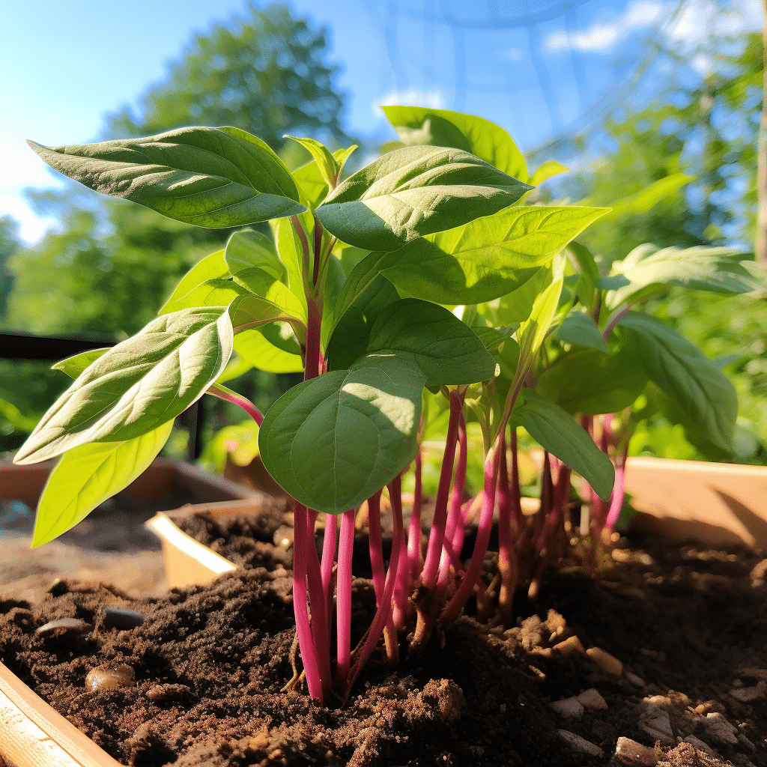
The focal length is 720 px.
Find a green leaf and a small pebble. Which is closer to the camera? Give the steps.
Green leaf: at (186, 176), depth ≈ 23.2 cm
Small pebble: at (64, 628), depth ≈ 32.4 cm
Compare the depths: 23.2 < 32.4
Answer: green leaf
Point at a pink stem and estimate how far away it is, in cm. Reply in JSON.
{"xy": [389, 581], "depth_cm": 29.4}
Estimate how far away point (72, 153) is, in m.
0.227
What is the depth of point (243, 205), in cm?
23.3
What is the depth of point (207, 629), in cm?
32.5
